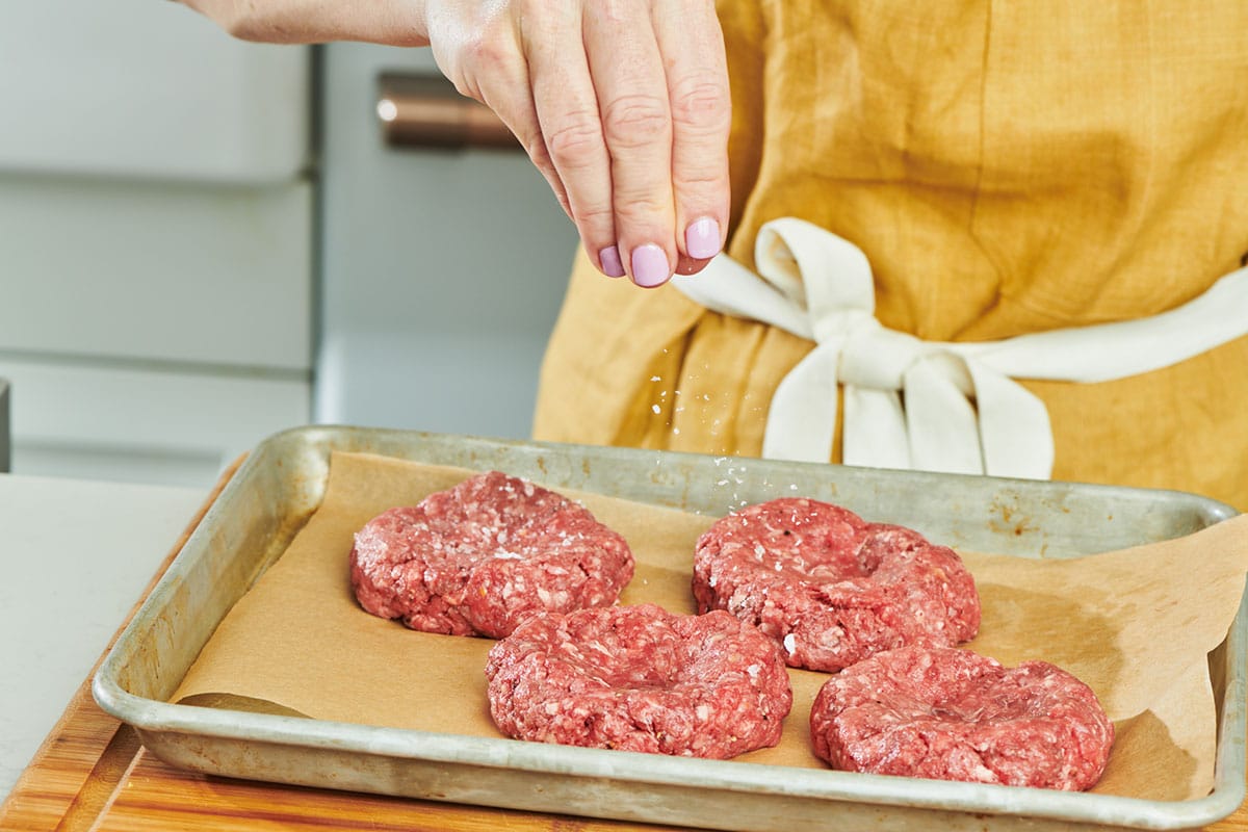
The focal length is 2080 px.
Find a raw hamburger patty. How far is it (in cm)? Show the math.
Location: (641, 681)
Edges: (486, 674), (790, 692)
Apparent span = √((790 − 486)² + (692 − 674)²) = 305 px
Real span ≈ 9.7 cm
Distance = focal length × real span / apparent span = 2080 × 9.7 / 305 = 66.2 cm
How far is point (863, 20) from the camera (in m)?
0.799
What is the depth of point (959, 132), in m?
0.800
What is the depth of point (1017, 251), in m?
0.822
